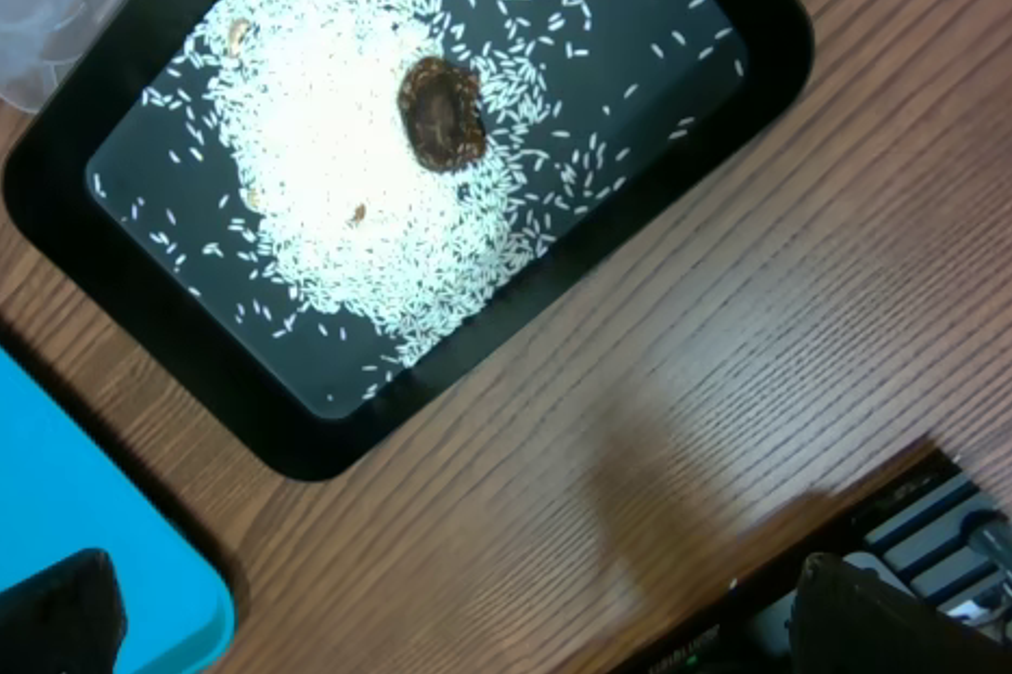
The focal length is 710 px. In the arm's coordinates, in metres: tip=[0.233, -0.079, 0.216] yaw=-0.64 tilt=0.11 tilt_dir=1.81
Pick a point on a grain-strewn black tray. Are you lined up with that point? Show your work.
Grain-strewn black tray: at (297, 391)
Where the gripper would land: (500, 233)
Offset right in the picture ~ -0.097 m
Offset up in the picture ~ -0.081 m
Picture right, in the arm's axes = (cos(yaw), sin(yaw)) = (cos(-0.64), sin(-0.64)) = (0.802, -0.597)
Picture up, in the arm's axes = (-sin(yaw), cos(yaw)) = (0.597, 0.802)
Move = offset right * picture right + offset up * picture up = -0.097 * (0.802, -0.597) + (-0.081) * (0.597, 0.802) = (-0.126, -0.007) m
Goal = tip + move = (0.233, -0.079) + (-0.126, -0.007) = (0.107, -0.086) m
Distance to move = sqrt((-0.126)**2 + (-0.007)**2) = 0.126 m
Lined up (within 0.02 m)? 0.126 >= 0.02, so no
